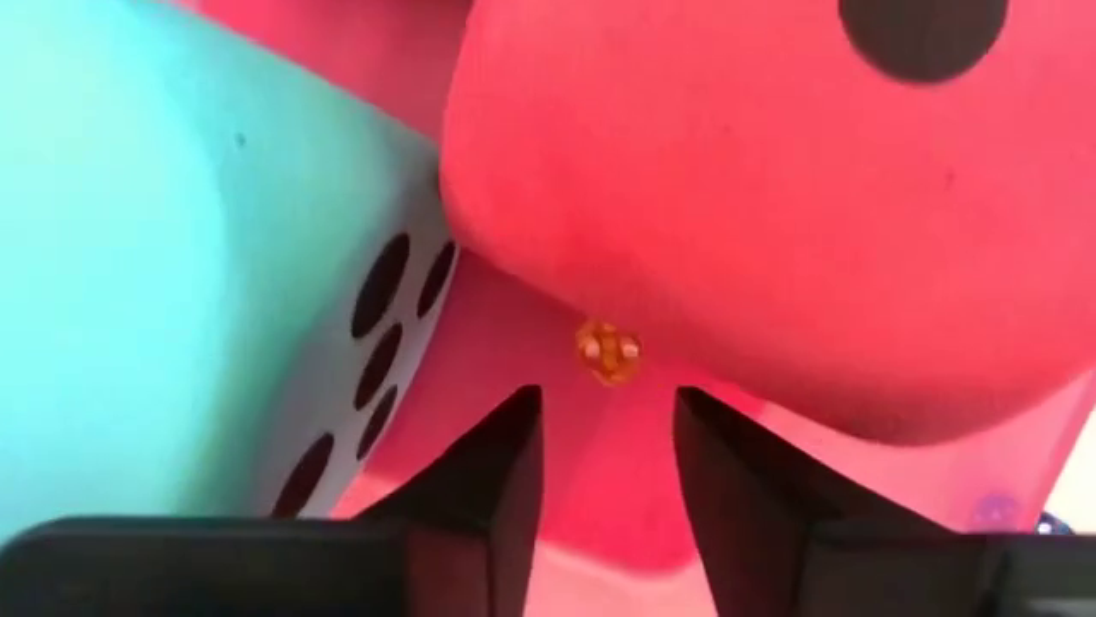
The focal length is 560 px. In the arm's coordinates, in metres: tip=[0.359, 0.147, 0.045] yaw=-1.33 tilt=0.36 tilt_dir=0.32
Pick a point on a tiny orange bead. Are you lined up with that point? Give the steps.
Tiny orange bead: at (607, 350)
Where the gripper would land: (598, 395)
Gap right in the image ≈ 0.001 m
Gap up in the image ≈ 0.011 m
Image right, in the arm's axes = (cos(yaw), sin(yaw)) = (cos(-1.33), sin(-1.33)) = (0.238, -0.971)
Image up, in the arm's axes = (-sin(yaw), cos(yaw)) = (0.971, 0.238)
Move = gap right × image right + gap up × image up = 0.001 × (0.238, -0.971) + 0.011 × (0.971, 0.238) = (0.011, 0.002) m
Goal = tip + move = (0.359, 0.147) + (0.011, 0.002) = (0.370, 0.149) m
Length of the move = √(0.011² + 0.002²) = 0.011 m
Lined up (within 0.02 m)? 0.011 < 0.02, so yes
